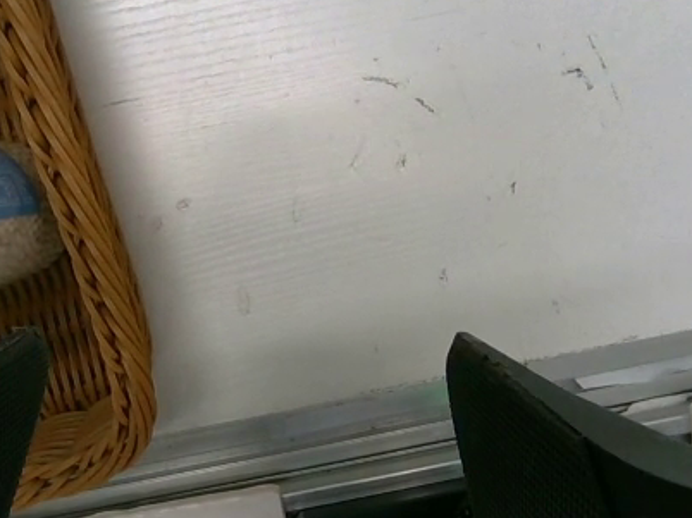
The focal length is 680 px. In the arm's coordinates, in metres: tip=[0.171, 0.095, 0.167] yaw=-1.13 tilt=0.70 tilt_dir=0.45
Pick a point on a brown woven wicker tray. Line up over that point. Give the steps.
Brown woven wicker tray: at (104, 439)
Spot straight below the gripper: (262, 242)
Offset right in the picture ≈ -0.060 m
Offset up in the picture ≈ -0.068 m
Picture right, in the arm's axes = (cos(yaw), sin(yaw)) = (cos(-1.13), sin(-1.13)) = (0.427, -0.904)
Picture up, in the arm's axes = (-sin(yaw), cos(yaw)) = (0.904, 0.427)
Move = offset right · picture right + offset up · picture up = -0.060 · (0.427, -0.904) + (-0.068) · (0.904, 0.427) = (-0.087, 0.025) m
Goal = tip + move = (0.171, 0.095) + (-0.087, 0.025) = (0.084, 0.120) m
Length of the move = √((-0.087)² + 0.025²) = 0.091 m
Already lined up (within 0.02 m)? 0.091 ≥ 0.02, so no
